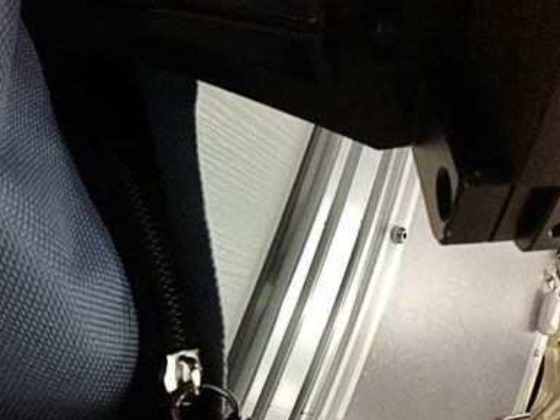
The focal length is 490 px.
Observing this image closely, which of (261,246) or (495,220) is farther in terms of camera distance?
(261,246)

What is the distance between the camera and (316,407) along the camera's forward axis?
0.277 meters

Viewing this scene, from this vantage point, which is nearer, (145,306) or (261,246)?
(145,306)

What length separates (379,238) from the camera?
0.988 ft

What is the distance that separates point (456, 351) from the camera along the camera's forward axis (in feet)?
1.348

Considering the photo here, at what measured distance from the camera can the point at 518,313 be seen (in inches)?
21.08

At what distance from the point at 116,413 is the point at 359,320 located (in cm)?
21.1

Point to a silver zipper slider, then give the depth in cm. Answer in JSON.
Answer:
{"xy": [180, 370], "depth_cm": 9.8}

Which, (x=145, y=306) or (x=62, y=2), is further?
(x=145, y=306)

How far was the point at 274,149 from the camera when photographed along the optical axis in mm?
248

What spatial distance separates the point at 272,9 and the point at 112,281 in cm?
6.6

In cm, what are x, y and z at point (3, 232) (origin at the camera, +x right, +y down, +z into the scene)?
(-5.2, 0.5, 8.3)

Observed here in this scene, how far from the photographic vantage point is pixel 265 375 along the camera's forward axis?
24.8 cm

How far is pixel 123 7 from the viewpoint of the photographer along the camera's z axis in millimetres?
85

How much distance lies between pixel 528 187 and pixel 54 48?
0.292ft

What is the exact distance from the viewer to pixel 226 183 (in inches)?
8.98

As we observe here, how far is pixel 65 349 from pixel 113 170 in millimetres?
40

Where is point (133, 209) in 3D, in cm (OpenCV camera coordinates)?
(-3.1, 0.0, 10.3)
